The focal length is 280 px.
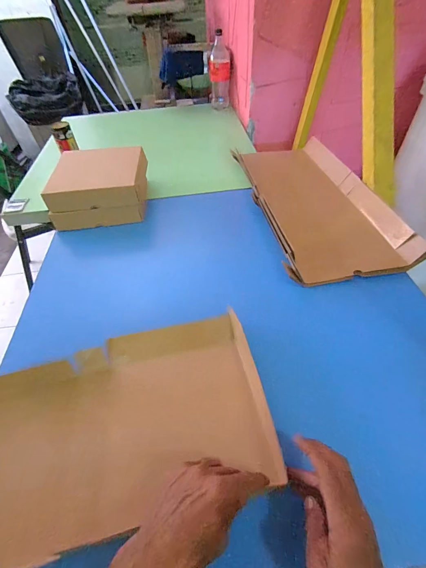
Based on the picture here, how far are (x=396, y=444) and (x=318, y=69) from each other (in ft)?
3.588

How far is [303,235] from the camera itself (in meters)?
0.771

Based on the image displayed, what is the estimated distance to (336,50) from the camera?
3.184 feet

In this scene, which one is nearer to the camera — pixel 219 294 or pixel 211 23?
pixel 219 294

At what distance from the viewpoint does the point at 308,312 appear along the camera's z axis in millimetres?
787

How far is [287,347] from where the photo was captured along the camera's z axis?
2.685ft

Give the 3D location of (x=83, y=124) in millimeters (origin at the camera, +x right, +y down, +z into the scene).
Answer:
(-628, -772, 1341)

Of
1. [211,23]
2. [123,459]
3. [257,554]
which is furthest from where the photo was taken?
[211,23]

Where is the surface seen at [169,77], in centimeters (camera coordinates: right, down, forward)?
(-20.4, -96.1, 129.1)

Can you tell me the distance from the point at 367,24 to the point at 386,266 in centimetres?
58.2

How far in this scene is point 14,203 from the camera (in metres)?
0.844

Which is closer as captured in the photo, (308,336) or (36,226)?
(308,336)

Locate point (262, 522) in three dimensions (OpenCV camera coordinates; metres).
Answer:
(0.061, 0.292, 0.340)

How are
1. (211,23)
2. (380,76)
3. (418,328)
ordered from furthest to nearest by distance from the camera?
(211,23) → (380,76) → (418,328)

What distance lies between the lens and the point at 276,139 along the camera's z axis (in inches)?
44.87

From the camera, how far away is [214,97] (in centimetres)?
128.1

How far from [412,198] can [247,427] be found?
1.194 m

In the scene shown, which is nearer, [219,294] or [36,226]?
[219,294]

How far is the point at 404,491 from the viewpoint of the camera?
1.854ft

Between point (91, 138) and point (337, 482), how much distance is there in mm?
1594

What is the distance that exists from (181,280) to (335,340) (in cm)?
48.2

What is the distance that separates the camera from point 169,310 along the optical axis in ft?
2.856

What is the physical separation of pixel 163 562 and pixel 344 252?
2.193 feet
